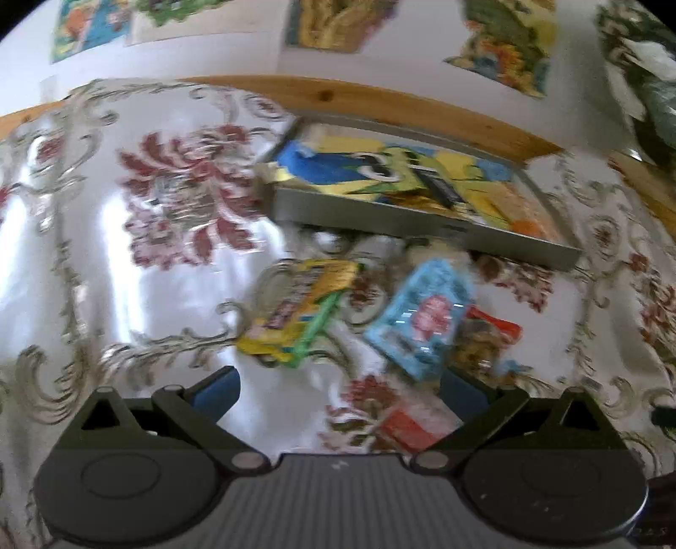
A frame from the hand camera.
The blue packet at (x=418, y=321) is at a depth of 8.8 in.
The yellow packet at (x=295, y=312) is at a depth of 8.9 in.
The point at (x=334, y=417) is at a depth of 7.3 in.
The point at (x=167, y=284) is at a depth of 8.1 in.
